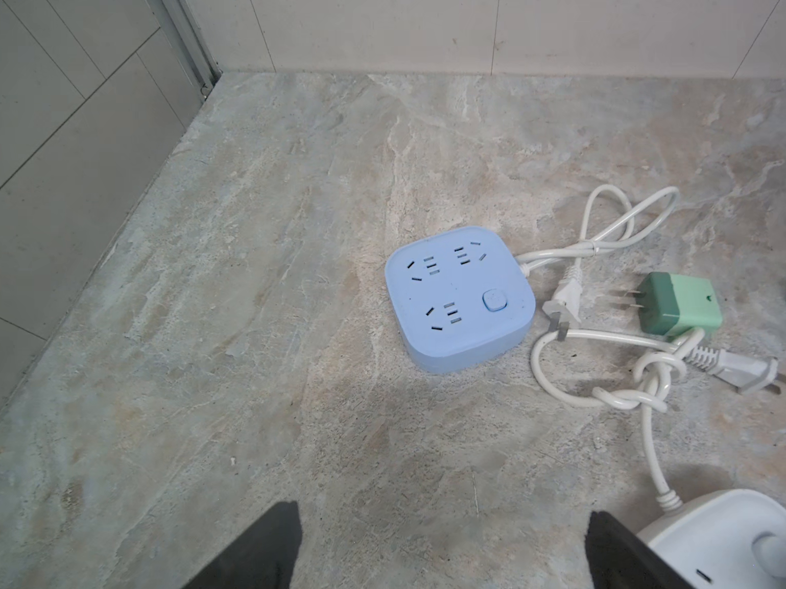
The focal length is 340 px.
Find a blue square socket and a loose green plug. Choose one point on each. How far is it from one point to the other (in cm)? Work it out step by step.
Blue square socket: at (459, 297), depth ≈ 24.3 cm
Loose green plug: at (677, 304), depth ≈ 24.5 cm
Difference across the image ≈ 15.7 cm
Depth difference = 24.5 - 24.3 = 0.2 cm
Straight-line distance = sqrt(difference across the image^2 + depth difference^2) = sqrt(15.7^2 + 0.2^2) = 15.7 cm
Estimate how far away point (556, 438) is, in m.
0.227
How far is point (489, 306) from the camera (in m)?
0.238
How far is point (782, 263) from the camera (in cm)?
29.7
